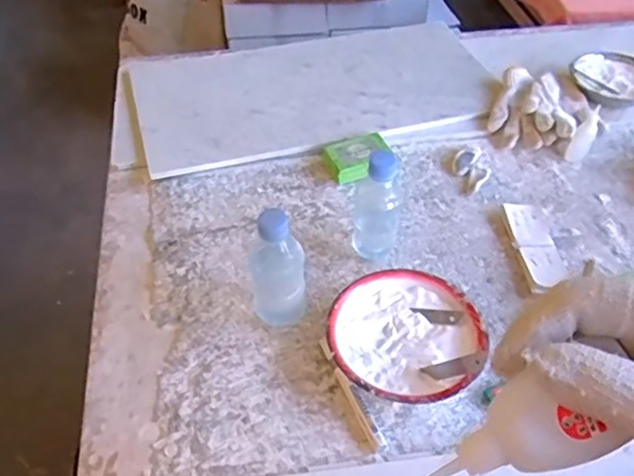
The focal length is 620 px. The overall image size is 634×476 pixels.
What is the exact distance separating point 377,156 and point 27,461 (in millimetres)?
1230

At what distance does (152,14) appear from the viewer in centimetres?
213.8

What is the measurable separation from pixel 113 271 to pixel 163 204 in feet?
0.432

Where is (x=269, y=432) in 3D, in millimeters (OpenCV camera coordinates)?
(-50, 207, 660)

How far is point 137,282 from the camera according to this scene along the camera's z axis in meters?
0.806

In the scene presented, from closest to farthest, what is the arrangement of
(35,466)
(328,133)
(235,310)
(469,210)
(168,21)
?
1. (235,310)
2. (469,210)
3. (328,133)
4. (35,466)
5. (168,21)

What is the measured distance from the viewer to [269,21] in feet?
6.419

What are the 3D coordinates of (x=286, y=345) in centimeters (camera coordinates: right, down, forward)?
(-3.7, 12.7, 73.7)

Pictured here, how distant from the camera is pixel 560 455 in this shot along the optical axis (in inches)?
9.73

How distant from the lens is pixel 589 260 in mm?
845

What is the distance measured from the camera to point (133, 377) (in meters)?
0.707

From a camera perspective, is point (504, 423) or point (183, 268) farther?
point (183, 268)

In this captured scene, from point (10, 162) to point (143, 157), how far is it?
1596 millimetres

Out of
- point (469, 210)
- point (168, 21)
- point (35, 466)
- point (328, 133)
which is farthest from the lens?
point (168, 21)

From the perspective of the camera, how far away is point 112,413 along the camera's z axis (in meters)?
0.678

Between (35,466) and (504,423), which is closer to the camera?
(504,423)

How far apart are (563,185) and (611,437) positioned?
0.779 metres

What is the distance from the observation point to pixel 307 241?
859mm

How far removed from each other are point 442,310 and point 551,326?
1.578ft

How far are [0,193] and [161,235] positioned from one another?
159.6 centimetres

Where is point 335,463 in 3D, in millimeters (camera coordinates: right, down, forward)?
(18, 229, 629)

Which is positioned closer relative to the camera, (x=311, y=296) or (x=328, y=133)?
(x=311, y=296)

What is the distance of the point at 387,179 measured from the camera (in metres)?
0.737
